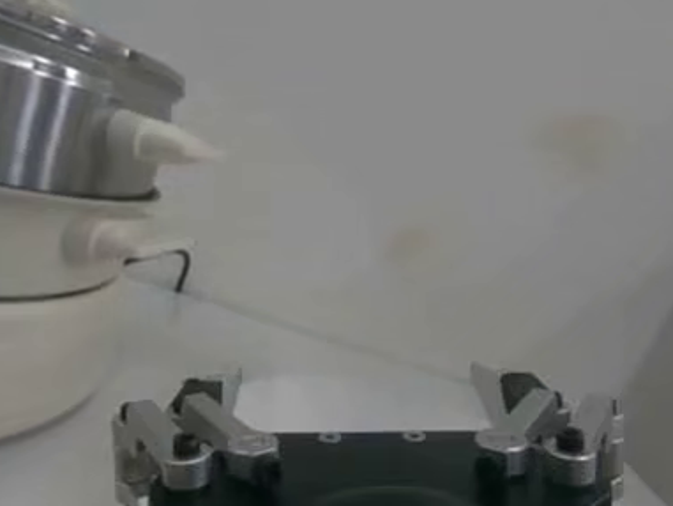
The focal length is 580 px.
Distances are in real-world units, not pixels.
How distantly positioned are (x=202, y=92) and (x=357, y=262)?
282 millimetres

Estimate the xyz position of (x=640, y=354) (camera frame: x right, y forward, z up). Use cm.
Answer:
(37.7, 72.3, -12.6)

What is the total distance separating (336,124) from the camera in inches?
27.77

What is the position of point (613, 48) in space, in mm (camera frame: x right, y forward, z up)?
(332, 693, 245)

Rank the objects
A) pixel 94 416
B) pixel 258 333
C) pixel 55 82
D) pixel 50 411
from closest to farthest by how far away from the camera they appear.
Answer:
1. pixel 55 82
2. pixel 50 411
3. pixel 94 416
4. pixel 258 333

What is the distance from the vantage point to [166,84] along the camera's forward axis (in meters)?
0.35

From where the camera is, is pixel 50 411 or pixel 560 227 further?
pixel 560 227

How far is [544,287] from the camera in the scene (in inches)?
28.30

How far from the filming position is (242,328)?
663 mm

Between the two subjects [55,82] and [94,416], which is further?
[94,416]

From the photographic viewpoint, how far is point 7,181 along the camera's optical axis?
0.27 metres

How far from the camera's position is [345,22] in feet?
2.28

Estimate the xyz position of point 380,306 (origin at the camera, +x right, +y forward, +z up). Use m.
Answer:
(0.054, 0.725, -0.066)

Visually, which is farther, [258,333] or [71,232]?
[258,333]

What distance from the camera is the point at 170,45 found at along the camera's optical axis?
2.316 ft

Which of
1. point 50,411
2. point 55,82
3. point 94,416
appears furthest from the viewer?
point 94,416

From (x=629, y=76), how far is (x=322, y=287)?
1.476ft

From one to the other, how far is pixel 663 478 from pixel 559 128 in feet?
1.50

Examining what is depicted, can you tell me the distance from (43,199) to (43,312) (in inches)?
2.50

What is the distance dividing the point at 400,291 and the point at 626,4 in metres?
0.44

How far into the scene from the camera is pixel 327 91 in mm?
702

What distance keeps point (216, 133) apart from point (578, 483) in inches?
24.85

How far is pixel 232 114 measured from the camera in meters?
0.71
